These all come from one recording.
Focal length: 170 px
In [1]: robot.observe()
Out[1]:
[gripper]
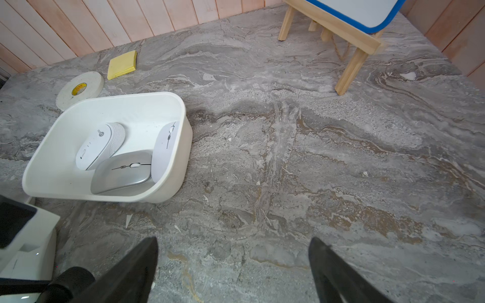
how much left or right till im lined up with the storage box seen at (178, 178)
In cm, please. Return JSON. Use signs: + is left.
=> {"left_cm": 7.9}
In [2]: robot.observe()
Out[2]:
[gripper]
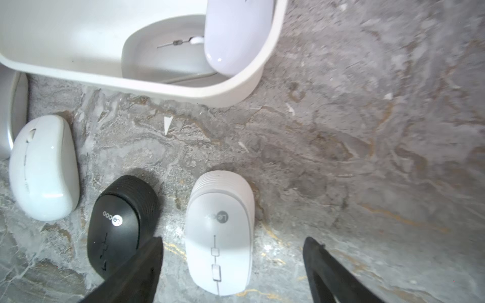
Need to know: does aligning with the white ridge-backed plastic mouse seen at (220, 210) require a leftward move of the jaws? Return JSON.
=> {"value": true}
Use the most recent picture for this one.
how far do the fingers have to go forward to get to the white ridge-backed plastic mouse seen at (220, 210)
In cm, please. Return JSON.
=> {"value_cm": 3.9}
